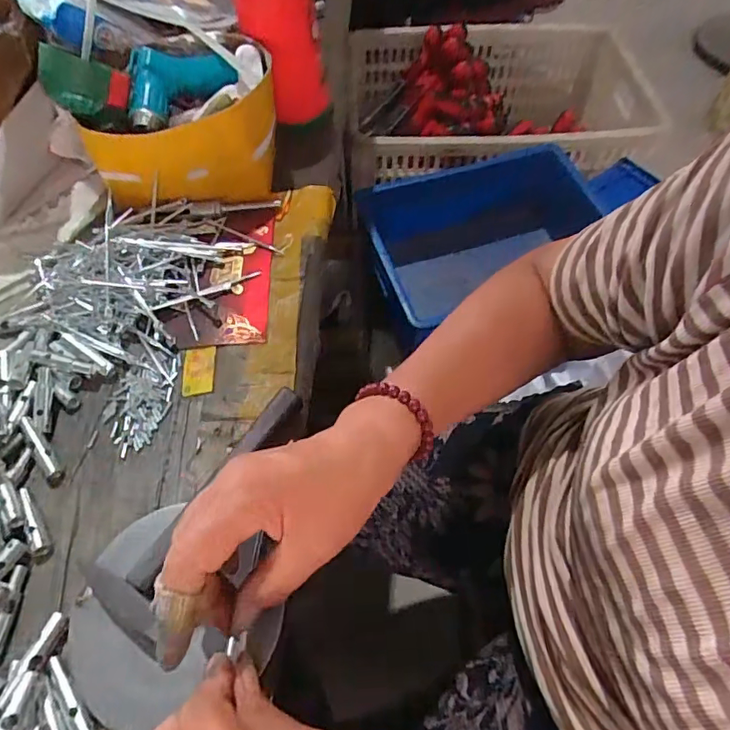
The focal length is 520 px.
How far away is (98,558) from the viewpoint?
329mm

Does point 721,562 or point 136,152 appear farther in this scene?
point 136,152

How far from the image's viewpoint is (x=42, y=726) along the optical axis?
0.28 meters

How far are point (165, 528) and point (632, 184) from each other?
1.15 m

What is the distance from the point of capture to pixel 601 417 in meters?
0.36

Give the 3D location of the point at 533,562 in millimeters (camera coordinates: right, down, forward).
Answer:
(133, 157, 411)

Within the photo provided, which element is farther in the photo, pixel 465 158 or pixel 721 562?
pixel 465 158

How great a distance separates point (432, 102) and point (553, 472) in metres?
1.05

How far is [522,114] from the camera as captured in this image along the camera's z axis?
1.46 metres

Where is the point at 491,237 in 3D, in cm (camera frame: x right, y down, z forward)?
(27.3, -27.7, 112.4)

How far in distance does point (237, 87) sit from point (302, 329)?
0.25 meters

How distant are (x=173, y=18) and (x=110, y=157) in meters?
0.18

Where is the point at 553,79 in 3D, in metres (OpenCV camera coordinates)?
(0.528, -0.799, 1.454)

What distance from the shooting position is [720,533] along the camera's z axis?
253 millimetres

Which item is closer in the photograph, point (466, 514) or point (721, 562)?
point (721, 562)

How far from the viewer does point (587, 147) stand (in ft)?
3.43

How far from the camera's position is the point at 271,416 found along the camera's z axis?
371mm

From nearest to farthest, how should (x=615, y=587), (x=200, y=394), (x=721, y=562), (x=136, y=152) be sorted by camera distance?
1. (x=721, y=562)
2. (x=615, y=587)
3. (x=200, y=394)
4. (x=136, y=152)

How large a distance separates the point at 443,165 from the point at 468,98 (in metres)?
0.25

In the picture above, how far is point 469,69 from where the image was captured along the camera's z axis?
1.20 metres

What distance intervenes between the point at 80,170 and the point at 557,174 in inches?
34.83

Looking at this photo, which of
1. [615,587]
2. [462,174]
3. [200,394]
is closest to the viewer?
[615,587]

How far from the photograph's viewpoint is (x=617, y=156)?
3.503ft
